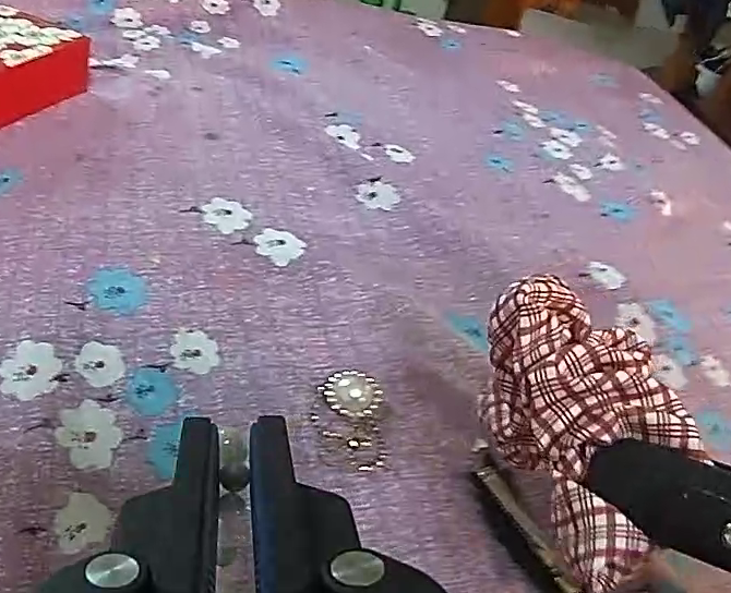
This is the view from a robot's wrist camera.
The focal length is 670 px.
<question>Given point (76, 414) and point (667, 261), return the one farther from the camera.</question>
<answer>point (667, 261)</answer>
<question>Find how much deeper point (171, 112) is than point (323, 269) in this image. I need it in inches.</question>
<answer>3.0</answer>
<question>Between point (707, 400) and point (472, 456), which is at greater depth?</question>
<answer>point (707, 400)</answer>
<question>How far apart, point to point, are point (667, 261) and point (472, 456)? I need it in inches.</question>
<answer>8.6</answer>
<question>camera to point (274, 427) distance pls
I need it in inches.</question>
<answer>4.6</answer>
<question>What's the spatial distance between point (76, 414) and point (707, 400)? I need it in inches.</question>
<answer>10.8</answer>
